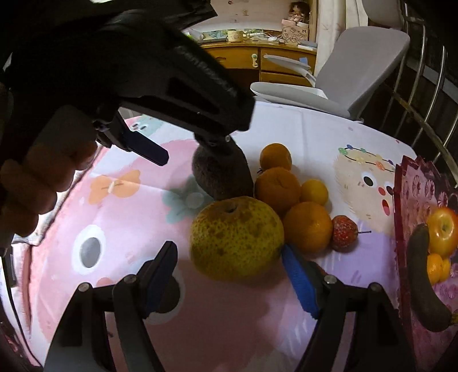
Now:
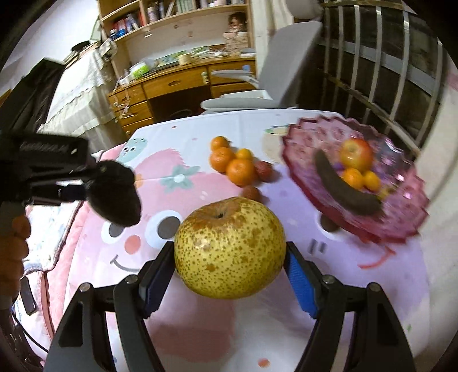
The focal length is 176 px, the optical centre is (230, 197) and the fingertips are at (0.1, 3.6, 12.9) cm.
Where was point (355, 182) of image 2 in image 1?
[434, 274]
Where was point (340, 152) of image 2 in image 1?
[429, 222]
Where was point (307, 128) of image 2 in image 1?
[409, 176]
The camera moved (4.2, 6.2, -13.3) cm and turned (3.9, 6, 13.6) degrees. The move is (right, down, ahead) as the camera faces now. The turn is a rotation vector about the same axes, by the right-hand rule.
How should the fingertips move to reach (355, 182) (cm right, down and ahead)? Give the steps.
In image 1: (434, 274)
Lens distortion: too large to triangulate
Depth ~ 22.3 cm
Right of the camera ~ 19.6 cm
Down from the camera ~ -2.4 cm
Offset = (right, down, depth) - fingertips = (19.6, -2.4, 22.3) - (0.1, 3.6, 12.9) = (19.5, -6.0, 9.4) cm
Between the fingers? no
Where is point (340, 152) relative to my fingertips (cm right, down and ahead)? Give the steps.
In image 1: (429, 222)
Lens distortion: too large to triangulate
Depth ~ 26.0 cm
Right of the camera ~ 19.7 cm
Down from the camera ~ -8.0 cm
Offset = (right, down, depth) - fingertips = (19.7, -8.0, 26.0) - (0.1, 3.6, 12.9) = (19.6, -11.6, 13.1) cm
Between the fingers? no
